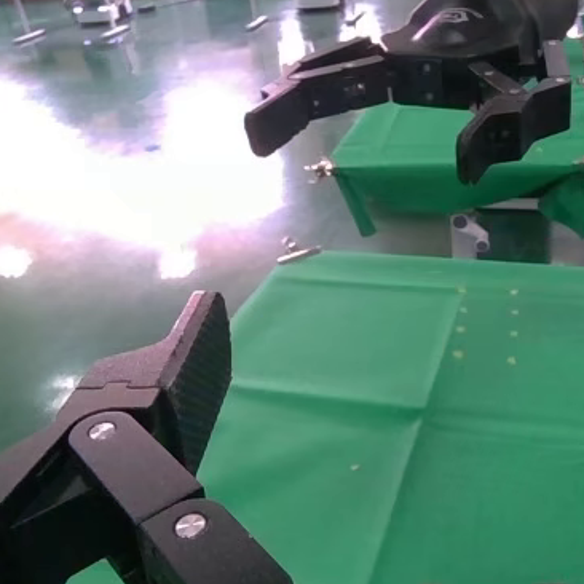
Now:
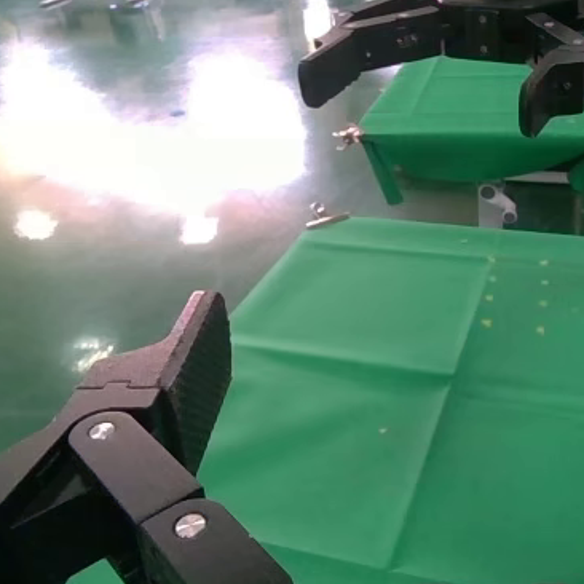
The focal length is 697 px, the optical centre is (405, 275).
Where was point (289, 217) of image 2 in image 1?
[266, 250]
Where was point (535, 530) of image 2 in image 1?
[508, 563]
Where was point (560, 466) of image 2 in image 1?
[533, 497]
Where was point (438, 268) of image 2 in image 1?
[409, 301]
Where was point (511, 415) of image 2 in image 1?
[483, 447]
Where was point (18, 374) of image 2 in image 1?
out of view
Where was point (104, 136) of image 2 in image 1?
[78, 172]
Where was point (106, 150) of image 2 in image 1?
[80, 186]
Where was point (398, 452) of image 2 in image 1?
[370, 488]
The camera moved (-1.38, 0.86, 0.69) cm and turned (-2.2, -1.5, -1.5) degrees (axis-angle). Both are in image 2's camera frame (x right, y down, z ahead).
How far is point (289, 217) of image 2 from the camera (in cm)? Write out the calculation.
Match in image 1: (266, 250)
Lens distortion: small
Without the rotation = (266, 250) rotated by (2.2, 1.5, 1.5) degrees = (286, 220)
Parallax in x = 286 - 289 = -3 px, too small to triangulate
Depth by eye: about 248.3 cm
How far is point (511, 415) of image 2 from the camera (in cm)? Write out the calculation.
Match in image 1: (483, 447)
Lens distortion: small
Without the rotation = (483, 447) rotated by (2.2, 1.5, 1.5) degrees = (497, 422)
Parallax in x = 497 - 511 = -14 px
Pixels from centre = 497 - 405 = 92 px
Depth = (focal length * move right - pixels from centre * move ahead) / parallax = (697 * (-1.38) - 92 * 0.69) / (-14) = (-961.86 - 63.48) / (-14) = -1025.34 / (-14) = 73.2 cm
